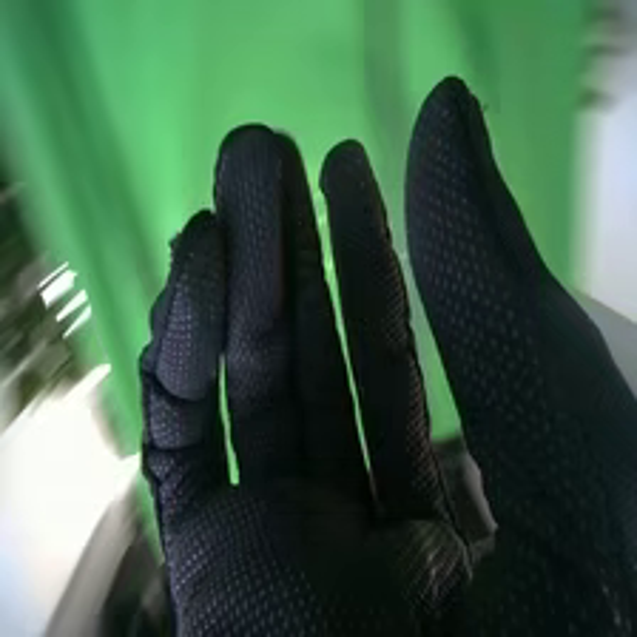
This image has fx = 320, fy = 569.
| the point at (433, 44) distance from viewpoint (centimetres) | 113.1 |
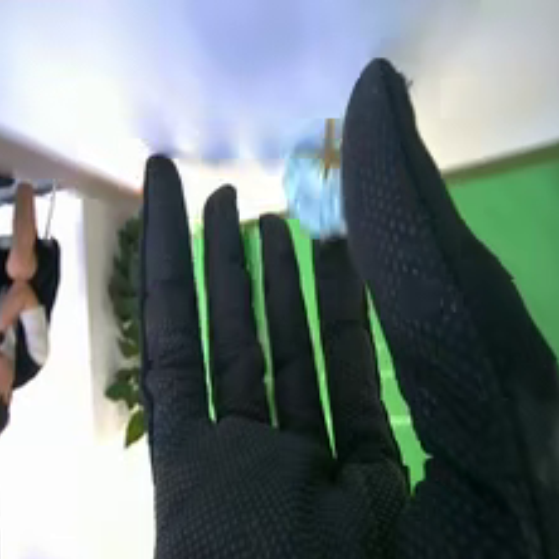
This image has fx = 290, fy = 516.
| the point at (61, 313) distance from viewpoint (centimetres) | 242.9 |
